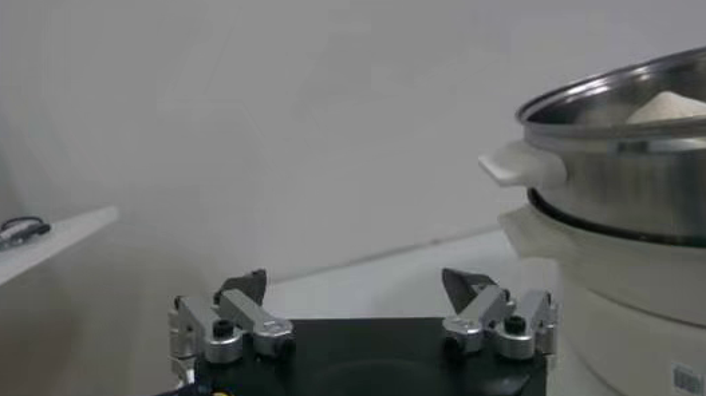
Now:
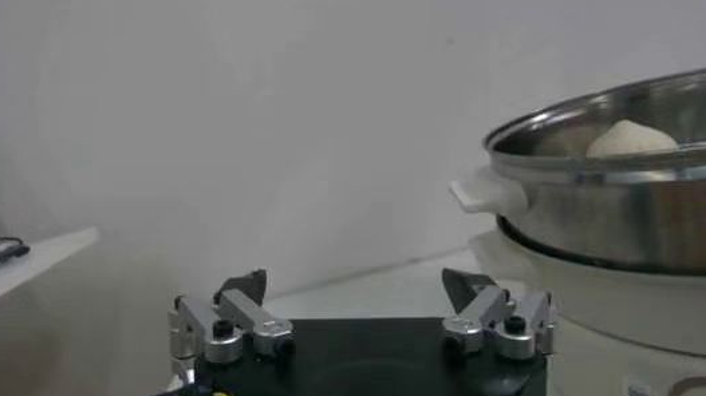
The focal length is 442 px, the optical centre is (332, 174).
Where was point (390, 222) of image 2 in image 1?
[410, 203]
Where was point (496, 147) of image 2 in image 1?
[530, 119]
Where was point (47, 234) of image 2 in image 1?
[67, 213]
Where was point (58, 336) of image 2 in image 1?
[79, 315]
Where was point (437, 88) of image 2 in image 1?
[460, 64]
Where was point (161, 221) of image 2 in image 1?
[179, 201]
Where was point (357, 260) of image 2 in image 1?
[376, 241]
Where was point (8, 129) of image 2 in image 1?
[27, 109]
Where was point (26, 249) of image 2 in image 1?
[47, 227]
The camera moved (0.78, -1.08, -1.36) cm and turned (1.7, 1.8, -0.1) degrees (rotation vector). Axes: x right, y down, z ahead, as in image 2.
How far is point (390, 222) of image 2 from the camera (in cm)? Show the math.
Match in image 1: (410, 203)
Lens distortion: small
Without the rotation = (410, 203) rotated by (-1.7, -1.8, 0.1) degrees = (396, 216)
Shift in x = 396 - 390 = 6 px, too small to triangulate
Depth by eye ≈ 71.4 cm
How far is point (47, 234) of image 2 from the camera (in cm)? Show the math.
Match in image 1: (67, 213)
Lens distortion: small
Without the rotation = (67, 213) rotated by (-1.7, -1.8, 0.1) degrees = (47, 227)
Shift in y = 227 - 234 = -7 px, too small to triangulate
Depth by eye ≈ 73.3 cm
